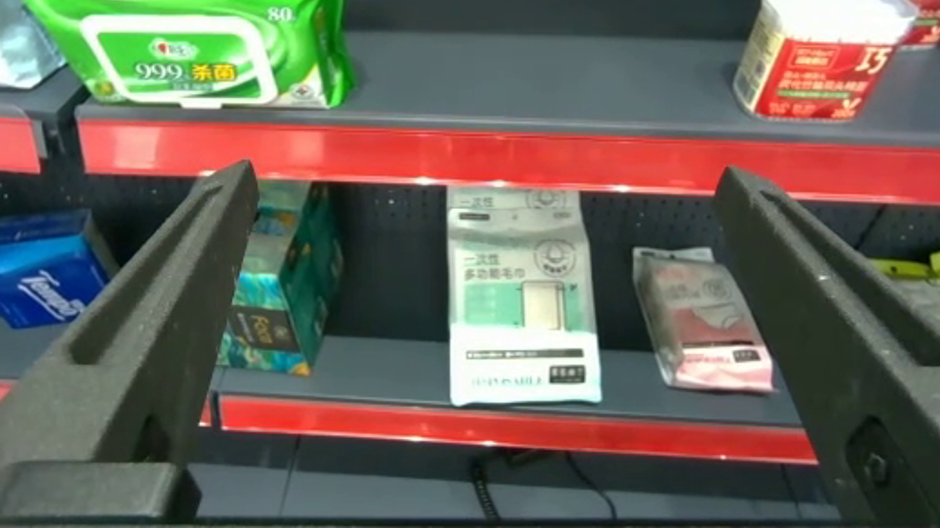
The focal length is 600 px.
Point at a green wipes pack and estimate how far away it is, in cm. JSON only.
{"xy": [198, 28], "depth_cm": 36.9}
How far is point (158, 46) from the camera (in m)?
0.38
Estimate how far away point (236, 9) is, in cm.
36.2
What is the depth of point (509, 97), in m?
0.44
